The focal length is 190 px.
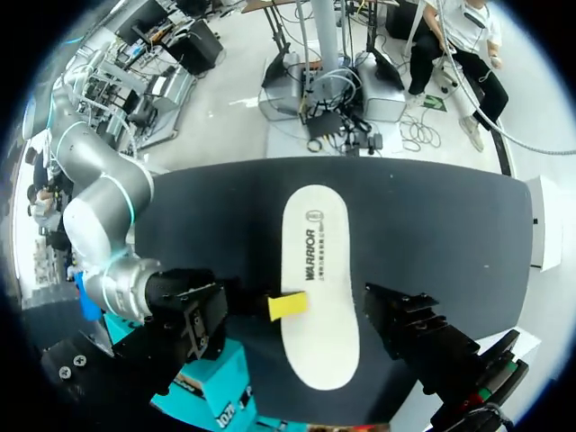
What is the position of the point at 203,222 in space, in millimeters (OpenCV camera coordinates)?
(-193, 3, 376)

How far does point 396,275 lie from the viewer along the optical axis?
0.289 m

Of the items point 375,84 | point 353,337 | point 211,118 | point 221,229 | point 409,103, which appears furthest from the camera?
point 211,118

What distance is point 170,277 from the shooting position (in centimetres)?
17.1

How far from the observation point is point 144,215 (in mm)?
432

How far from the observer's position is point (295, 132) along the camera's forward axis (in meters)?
1.050

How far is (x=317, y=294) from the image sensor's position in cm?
18.0

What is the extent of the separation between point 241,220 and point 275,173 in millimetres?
111

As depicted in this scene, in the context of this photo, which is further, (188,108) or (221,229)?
(188,108)

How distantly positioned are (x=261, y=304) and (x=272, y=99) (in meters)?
0.996

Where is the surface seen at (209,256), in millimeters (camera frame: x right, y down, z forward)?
(-178, 73, 368)

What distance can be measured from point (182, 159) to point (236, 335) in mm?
1520

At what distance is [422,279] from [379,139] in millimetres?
864

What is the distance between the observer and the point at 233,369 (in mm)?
282

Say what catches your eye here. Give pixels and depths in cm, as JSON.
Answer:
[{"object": "insole", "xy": [315, 270], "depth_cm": 18.2}]

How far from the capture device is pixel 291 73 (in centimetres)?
83.6

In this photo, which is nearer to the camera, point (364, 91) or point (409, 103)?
point (364, 91)

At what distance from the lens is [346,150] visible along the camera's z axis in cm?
95.4
